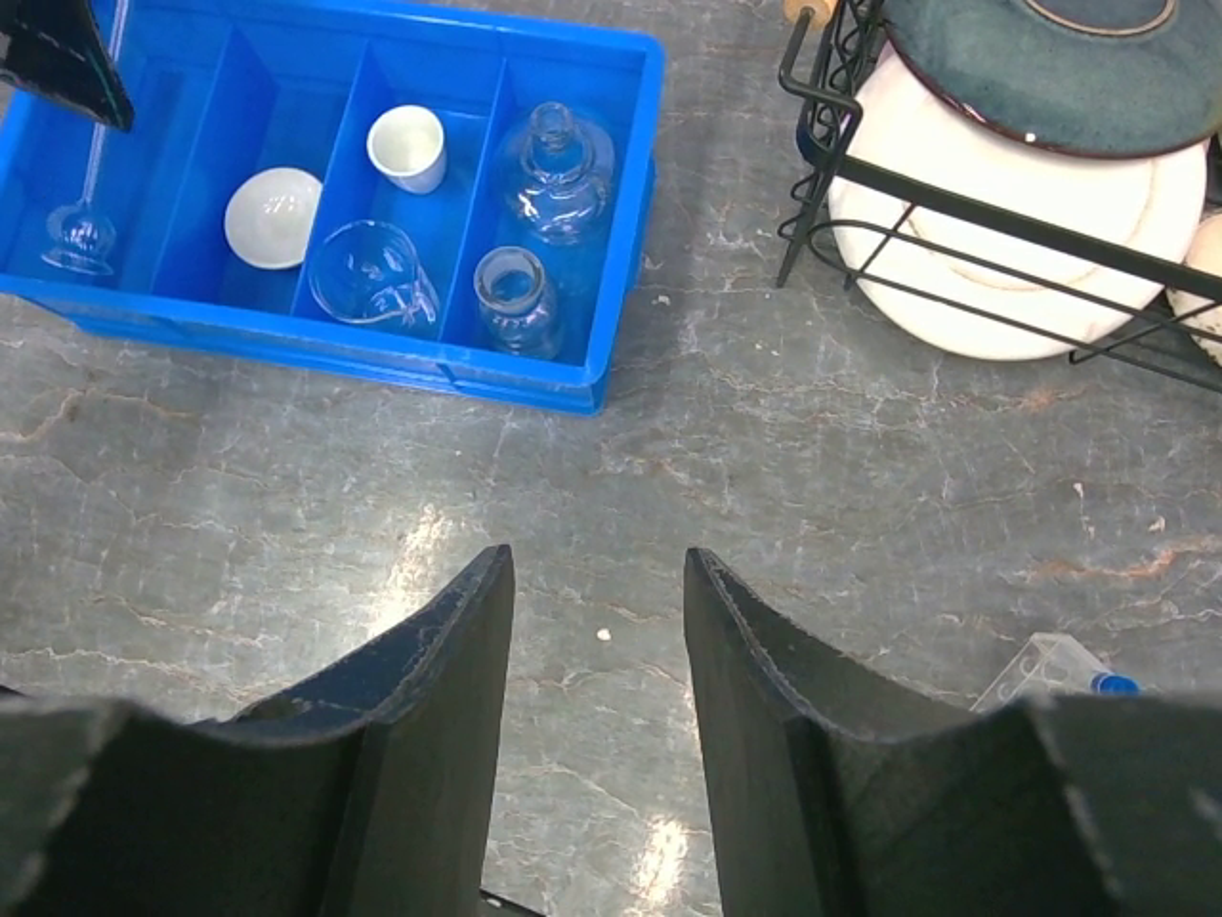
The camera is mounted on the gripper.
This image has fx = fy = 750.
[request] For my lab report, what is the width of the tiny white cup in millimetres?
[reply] 47 mm, roughly.
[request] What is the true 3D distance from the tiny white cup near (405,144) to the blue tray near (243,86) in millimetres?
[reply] About 110 mm apart.
